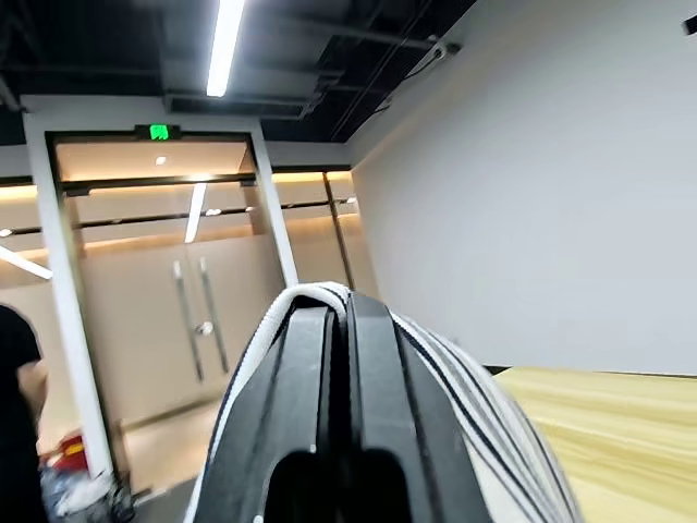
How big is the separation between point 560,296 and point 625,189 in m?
0.58

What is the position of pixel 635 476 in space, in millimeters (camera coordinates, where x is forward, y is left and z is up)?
(445, -396, -267)

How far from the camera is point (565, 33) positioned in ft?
4.97

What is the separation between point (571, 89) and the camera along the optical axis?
60.79 inches

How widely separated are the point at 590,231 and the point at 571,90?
26.17 inches

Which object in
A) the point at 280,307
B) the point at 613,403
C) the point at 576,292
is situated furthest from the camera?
the point at 576,292

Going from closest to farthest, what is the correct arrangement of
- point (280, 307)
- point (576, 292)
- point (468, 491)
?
1. point (468, 491)
2. point (280, 307)
3. point (576, 292)

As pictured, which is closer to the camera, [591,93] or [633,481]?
[633,481]

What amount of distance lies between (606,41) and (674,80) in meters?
0.34

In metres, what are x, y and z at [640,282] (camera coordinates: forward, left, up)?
(1.452, -1.298, -0.004)

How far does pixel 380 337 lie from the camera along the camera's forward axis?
74 mm

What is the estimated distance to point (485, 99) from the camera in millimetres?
1914

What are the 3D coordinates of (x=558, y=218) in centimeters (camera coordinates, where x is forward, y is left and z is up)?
(169.5, -108.4, 32.4)

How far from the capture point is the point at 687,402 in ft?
1.90

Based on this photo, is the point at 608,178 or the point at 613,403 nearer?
the point at 613,403

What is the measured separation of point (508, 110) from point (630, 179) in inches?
28.29

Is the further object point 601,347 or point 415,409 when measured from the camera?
point 601,347

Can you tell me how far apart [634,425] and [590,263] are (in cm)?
130.6

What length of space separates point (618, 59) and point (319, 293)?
1.96m

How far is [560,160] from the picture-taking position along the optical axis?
1.64 meters

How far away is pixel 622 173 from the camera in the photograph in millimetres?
1441

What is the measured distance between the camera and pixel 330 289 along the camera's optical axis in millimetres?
97

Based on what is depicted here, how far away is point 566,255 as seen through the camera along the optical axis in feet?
5.57
